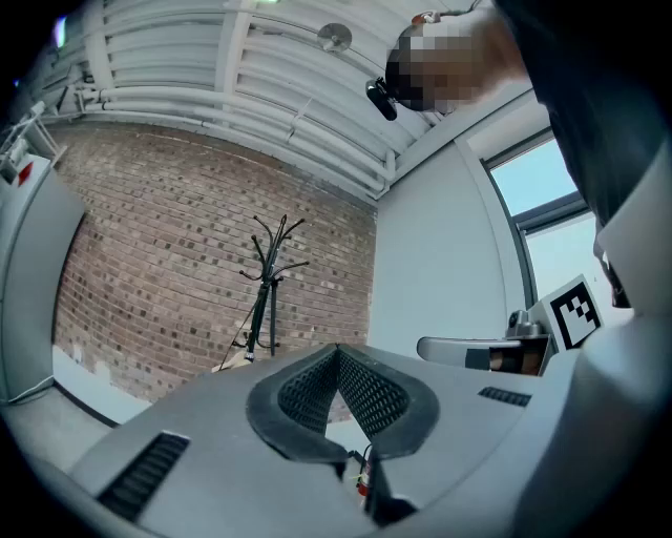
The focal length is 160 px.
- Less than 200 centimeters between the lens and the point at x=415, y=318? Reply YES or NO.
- YES
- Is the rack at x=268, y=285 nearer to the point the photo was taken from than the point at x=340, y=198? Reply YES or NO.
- YES
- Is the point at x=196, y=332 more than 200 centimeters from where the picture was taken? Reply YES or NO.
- NO
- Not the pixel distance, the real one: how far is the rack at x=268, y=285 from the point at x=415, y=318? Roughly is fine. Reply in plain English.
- The direct distance between the rack at x=268, y=285 and the point at x=415, y=318 works out to 100 centimeters.
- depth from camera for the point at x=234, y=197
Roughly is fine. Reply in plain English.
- From the lens, the point at x=234, y=197 is about 104 centimeters away.
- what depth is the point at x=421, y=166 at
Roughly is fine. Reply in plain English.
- The point at x=421, y=166 has a depth from the camera of 135 centimeters.
